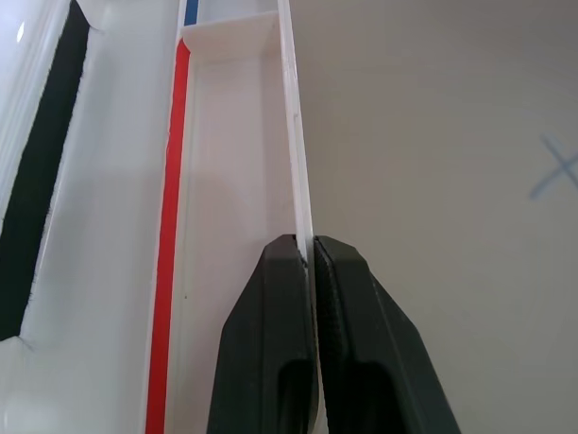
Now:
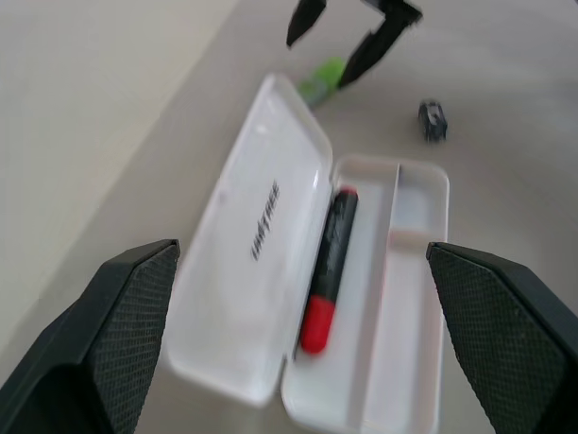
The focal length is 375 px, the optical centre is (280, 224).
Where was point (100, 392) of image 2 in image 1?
on the gripper
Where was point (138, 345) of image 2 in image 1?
on the gripper
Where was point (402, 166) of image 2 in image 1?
out of view
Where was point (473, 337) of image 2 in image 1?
on the gripper
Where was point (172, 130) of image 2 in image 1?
out of view
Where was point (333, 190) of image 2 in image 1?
out of view
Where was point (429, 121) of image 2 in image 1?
out of view
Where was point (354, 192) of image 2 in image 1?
out of view
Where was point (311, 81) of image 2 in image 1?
out of view
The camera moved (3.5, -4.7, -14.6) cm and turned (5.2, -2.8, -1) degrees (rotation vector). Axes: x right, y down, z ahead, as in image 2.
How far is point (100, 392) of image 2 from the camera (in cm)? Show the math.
Match in image 1: it moves with the camera, so can't triangulate
Depth by eye ≈ 5.9 cm
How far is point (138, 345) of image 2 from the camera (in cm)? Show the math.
Match in image 1: it moves with the camera, so can't triangulate
Depth by eye ≈ 7.2 cm
